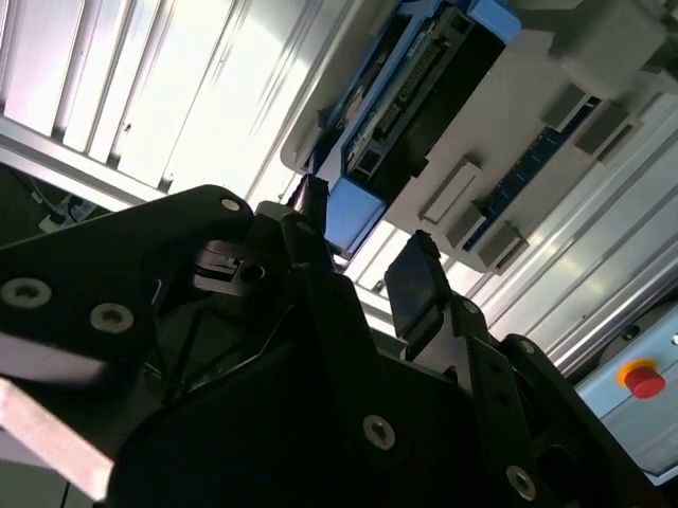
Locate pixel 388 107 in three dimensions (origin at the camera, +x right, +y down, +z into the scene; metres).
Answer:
(0.018, -0.052, 0.153)

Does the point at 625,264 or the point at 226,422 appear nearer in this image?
the point at 226,422

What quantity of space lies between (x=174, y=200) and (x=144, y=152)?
243 millimetres

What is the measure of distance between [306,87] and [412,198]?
0.114 metres

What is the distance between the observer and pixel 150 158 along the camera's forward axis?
31.3 centimetres

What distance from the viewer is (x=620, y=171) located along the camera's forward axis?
331 millimetres

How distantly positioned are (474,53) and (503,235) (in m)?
0.223

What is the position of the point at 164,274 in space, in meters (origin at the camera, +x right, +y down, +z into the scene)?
(-0.037, 0.005, 0.089)

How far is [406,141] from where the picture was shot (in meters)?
0.155

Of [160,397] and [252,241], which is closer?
[160,397]

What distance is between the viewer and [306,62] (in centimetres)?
28.3

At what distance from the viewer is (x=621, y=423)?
0.436 meters

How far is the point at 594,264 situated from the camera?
376mm

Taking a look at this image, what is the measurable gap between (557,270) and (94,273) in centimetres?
39.0

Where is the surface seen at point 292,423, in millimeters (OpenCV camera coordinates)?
(-7, 29, 69)

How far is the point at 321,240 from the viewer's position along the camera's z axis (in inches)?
4.53

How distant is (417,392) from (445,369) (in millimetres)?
19

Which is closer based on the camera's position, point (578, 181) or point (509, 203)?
point (509, 203)

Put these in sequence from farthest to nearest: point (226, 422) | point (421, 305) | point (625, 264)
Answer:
point (625, 264), point (421, 305), point (226, 422)

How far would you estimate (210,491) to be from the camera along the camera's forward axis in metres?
0.056

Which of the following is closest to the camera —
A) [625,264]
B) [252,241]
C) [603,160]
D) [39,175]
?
[252,241]

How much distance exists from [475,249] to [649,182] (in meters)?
0.149

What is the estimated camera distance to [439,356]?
0.361ft
